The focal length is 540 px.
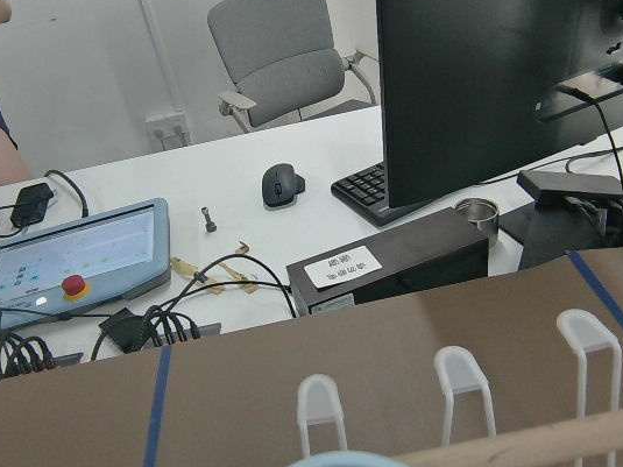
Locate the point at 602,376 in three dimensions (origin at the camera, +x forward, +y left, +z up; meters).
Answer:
(0.417, -0.222, -0.109)

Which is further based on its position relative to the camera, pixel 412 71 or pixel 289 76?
pixel 289 76

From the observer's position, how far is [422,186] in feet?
1.902

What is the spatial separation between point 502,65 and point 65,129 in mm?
2227

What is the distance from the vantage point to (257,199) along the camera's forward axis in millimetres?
915

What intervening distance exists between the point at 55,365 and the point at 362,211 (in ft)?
1.523

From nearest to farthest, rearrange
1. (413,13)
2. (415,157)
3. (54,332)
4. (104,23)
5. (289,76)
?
(413,13), (415,157), (54,332), (289,76), (104,23)

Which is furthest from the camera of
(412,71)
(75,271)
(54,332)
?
(75,271)

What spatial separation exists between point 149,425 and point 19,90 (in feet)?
7.230

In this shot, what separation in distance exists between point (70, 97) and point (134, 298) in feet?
5.991

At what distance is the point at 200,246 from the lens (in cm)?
83.0

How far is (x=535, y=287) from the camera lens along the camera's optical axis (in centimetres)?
50.3

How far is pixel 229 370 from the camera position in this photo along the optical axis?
48.2 centimetres

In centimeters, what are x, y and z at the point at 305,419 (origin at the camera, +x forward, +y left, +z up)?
(24.4, 0.3, -8.4)

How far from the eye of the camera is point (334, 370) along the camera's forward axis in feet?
1.519

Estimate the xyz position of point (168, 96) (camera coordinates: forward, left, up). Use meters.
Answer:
(2.324, 0.624, 0.599)

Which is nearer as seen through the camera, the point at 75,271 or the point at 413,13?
the point at 413,13

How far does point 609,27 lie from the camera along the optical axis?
551 millimetres

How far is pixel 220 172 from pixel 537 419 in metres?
0.747

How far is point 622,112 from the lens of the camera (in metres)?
0.634

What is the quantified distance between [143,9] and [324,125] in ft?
4.550

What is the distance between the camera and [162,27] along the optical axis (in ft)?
7.100
